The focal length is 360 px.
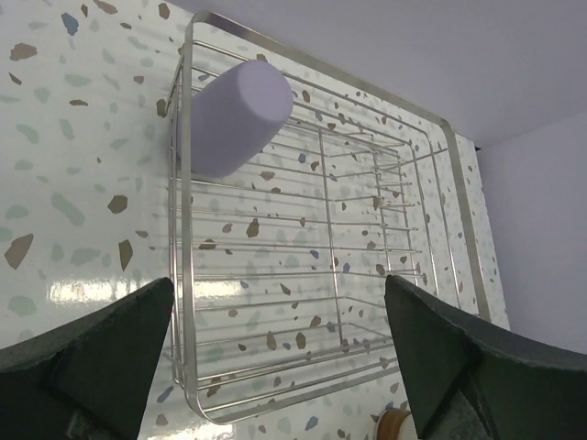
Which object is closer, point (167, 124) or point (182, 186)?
point (182, 186)

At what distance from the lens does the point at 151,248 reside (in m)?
0.33

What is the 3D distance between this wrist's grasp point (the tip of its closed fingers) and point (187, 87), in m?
0.18

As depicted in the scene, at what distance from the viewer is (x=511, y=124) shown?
2.504ft

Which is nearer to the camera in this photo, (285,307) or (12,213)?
(12,213)

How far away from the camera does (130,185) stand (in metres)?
0.33

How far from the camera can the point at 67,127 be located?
0.996 ft

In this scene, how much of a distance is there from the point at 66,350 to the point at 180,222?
27.8 cm

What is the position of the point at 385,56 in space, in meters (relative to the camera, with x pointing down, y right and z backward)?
(-0.246, 0.127, -0.525)

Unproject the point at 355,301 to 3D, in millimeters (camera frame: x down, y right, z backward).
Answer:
(104, 74, -475)

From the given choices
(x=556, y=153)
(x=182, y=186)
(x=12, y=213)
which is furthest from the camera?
(x=556, y=153)

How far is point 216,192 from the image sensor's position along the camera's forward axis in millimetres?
381

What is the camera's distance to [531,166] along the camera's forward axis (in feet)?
2.60

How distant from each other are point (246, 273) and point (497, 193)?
2.328 feet

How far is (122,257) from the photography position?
30.9 cm

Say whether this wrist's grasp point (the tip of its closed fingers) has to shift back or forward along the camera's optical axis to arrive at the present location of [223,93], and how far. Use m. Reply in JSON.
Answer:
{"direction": "forward", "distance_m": 0.119}

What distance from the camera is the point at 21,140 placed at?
0.28 metres

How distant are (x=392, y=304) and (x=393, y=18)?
1.451 ft

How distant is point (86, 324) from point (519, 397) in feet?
0.33

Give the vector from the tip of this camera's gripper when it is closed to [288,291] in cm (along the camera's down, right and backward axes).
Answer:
(5.5, -0.4, -26.3)

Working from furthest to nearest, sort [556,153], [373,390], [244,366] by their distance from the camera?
[556,153]
[373,390]
[244,366]

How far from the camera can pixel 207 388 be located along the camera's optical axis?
329mm

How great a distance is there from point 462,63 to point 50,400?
640mm

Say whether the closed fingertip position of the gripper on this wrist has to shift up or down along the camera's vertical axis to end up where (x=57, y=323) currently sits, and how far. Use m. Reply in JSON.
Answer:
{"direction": "down", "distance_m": 0.052}

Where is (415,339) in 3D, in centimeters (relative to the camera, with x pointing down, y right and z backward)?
(3.7, 3.7, -11.2)

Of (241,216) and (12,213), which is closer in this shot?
(12,213)

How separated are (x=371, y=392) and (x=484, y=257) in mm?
436
